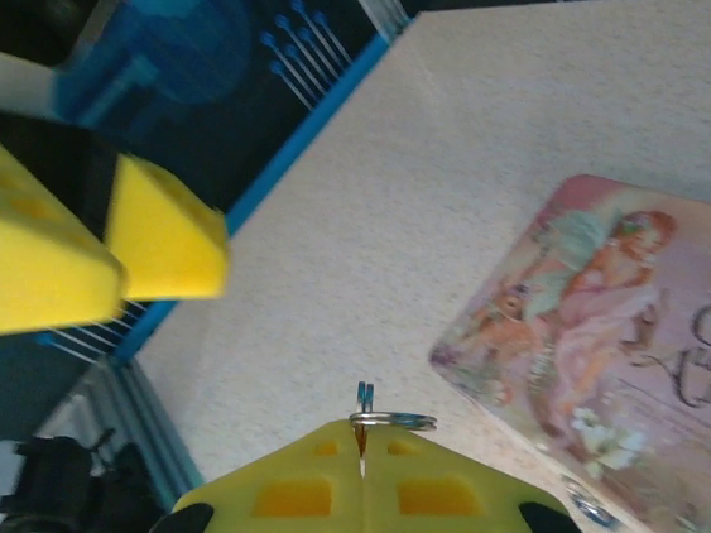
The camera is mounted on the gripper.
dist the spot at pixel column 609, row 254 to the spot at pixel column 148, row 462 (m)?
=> 0.534
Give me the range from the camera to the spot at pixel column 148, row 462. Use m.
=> 0.572
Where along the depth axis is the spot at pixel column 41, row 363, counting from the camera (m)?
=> 0.724
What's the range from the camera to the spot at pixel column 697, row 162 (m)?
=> 0.400
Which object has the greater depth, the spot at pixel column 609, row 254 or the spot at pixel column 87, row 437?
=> spot at pixel column 87, row 437
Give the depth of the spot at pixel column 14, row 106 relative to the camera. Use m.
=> 0.170
